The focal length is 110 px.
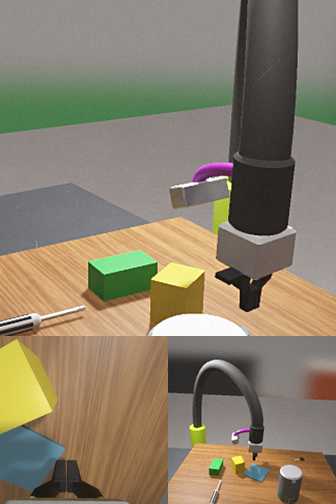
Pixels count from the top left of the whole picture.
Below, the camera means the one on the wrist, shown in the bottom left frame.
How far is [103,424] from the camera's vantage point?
129mm

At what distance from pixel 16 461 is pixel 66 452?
6.2 centimetres

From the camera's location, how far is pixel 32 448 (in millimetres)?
121

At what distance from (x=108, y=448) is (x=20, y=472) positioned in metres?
0.11

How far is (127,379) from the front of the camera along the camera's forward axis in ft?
0.38

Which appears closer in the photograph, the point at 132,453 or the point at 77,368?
the point at 77,368

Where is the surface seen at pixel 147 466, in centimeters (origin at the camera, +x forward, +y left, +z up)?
(15.6, -7.6, -5.8)

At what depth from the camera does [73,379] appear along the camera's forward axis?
10.8cm

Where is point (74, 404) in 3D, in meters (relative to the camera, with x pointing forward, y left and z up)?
(0.117, 0.010, 0.016)

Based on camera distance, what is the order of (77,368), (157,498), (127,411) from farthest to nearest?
1. (157,498)
2. (127,411)
3. (77,368)

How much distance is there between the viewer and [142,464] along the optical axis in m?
0.15

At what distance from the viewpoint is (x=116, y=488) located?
6.42 inches

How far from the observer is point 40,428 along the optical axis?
11.9 centimetres

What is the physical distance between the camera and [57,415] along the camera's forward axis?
11.7 centimetres

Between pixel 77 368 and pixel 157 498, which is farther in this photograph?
pixel 157 498

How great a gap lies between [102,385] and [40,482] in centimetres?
13.6

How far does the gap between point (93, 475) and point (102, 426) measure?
0.07 metres

